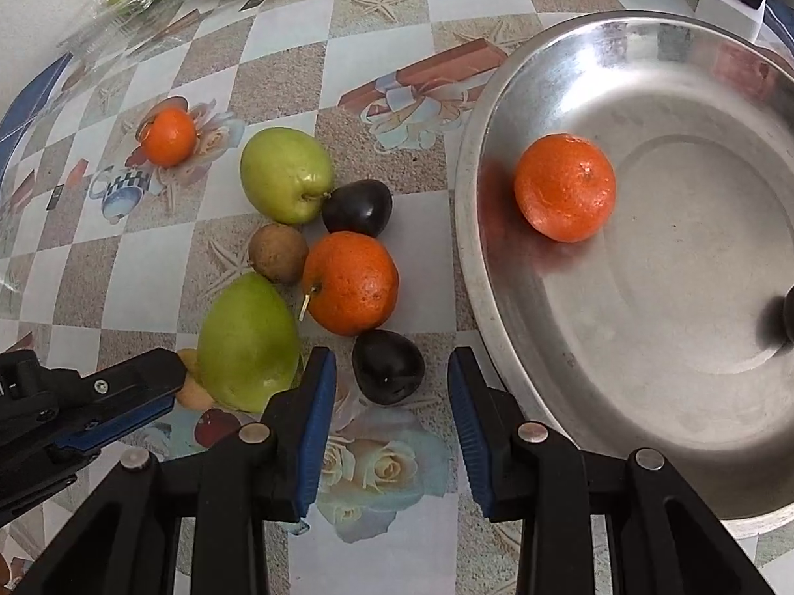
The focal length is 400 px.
The small dark fruit near <387, 362> width? Give it in centimetres. A rough figure will do.
~2cm.
Now find how far the small dark fruit near <387, 362> is from the small orange near <565, 186>. Give it in centimetres. A rough figure will do.
~8cm.
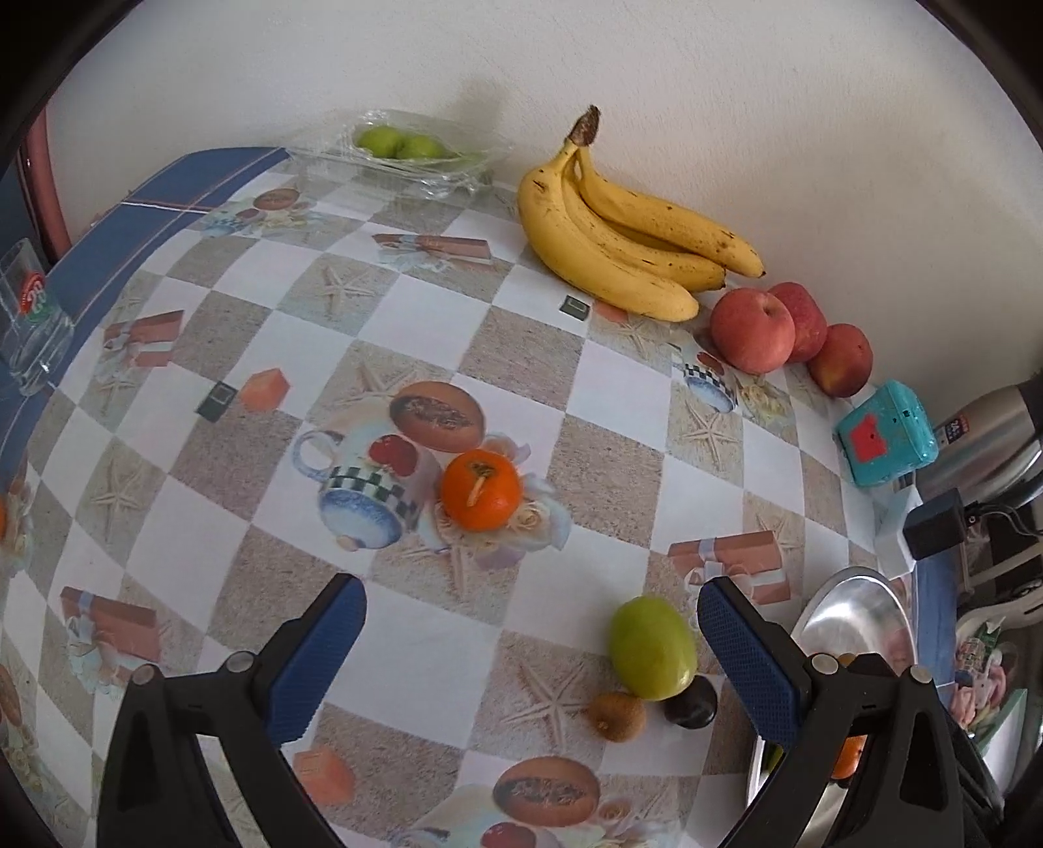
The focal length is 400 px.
The orange near <480, 481> width? Give it in centimetres. A rough figure will do.
~4cm.
Now find how far the orange near <480, 481> is from the small brown fruit near <617, 713>. Give it in centimetres. A rough figure will do.
~12cm.
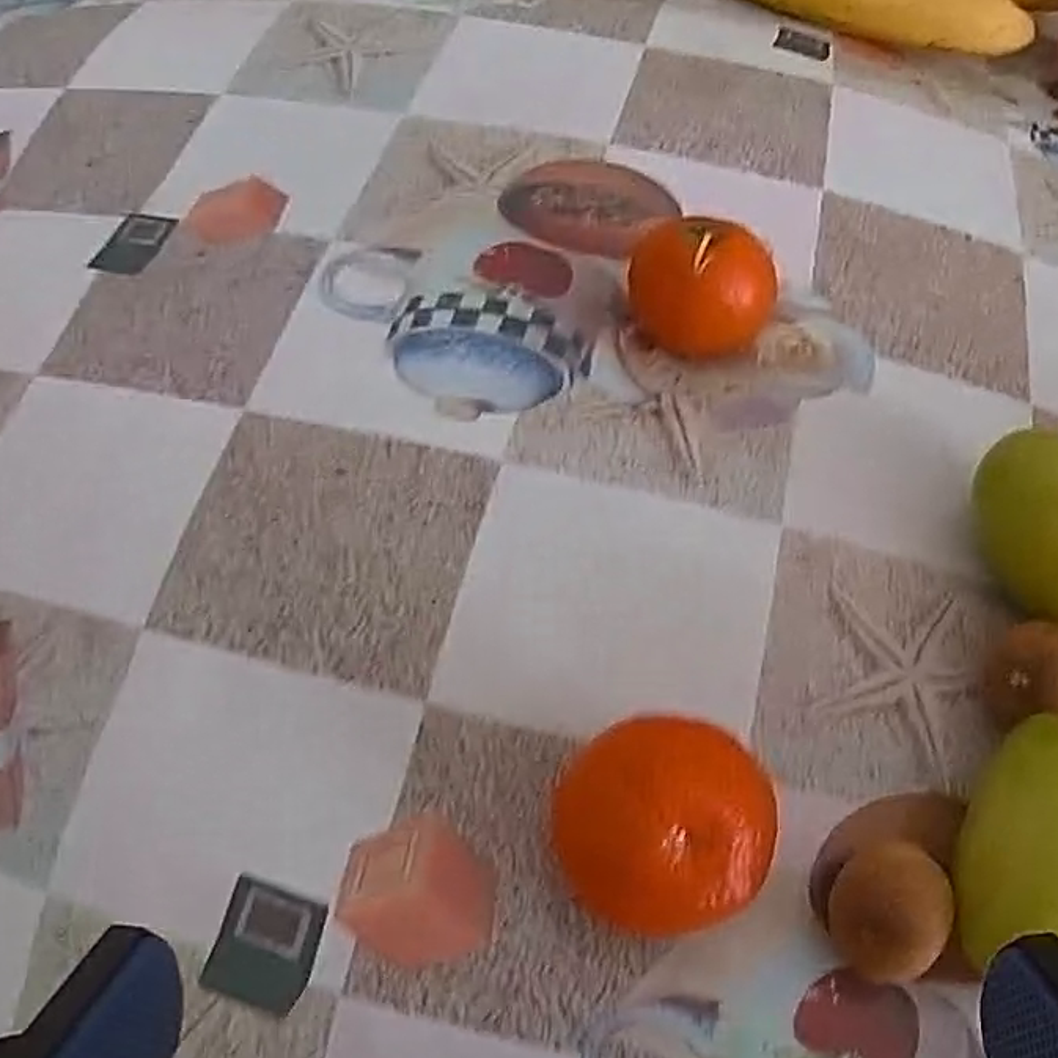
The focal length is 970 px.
The small orange near <665, 810> width? Give it in centimetres. A rough figure will do.
~4cm.
Now find how far the green pear near <1049, 846> is from the small orange near <665, 810>. Give it in centimetres. A rough figure will do.
~7cm.
